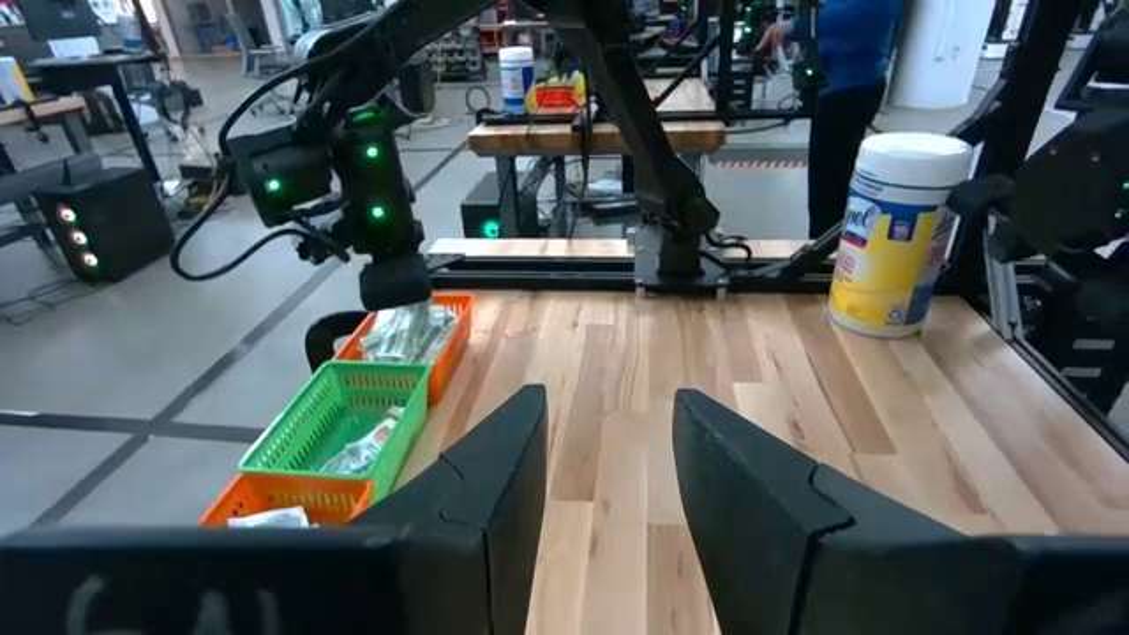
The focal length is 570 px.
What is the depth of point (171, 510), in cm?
158.3
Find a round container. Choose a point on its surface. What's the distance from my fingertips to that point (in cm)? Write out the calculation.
Where the fingertips would meet: pixel (621, 422), depth ≈ 11.0 cm
Round container: pixel (911, 166), depth ≈ 56.2 cm
Ahead = object depth - fingertip depth = 56.2 - 11.0 = 45.2 cm
Right of the fingertips ≈ 33.0 cm
Down from the fingertips ≈ -17.4 cm
Distance = sqrt(ahead^2 + right^2 + down^2) = sqrt(45.2^2 + 33.0^2 + (-17.4)^2) = 58.6 cm
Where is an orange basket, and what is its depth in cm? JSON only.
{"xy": [456, 300], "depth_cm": 68.1}
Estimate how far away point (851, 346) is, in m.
0.65
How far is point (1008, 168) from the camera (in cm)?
63.5
